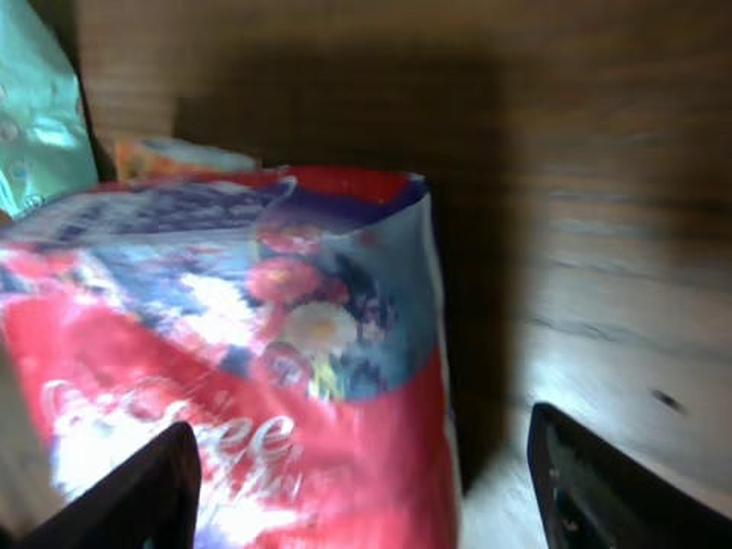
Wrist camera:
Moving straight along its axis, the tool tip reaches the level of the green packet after 14.4 cm.
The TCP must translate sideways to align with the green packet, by 14.1 cm to the left.
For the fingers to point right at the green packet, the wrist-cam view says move up.
